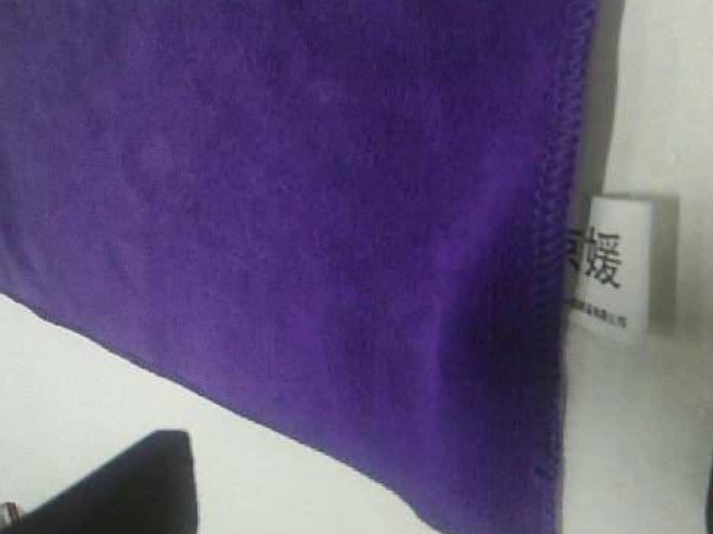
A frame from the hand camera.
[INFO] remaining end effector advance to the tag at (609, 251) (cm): 1.2
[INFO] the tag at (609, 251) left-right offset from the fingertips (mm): 26 right
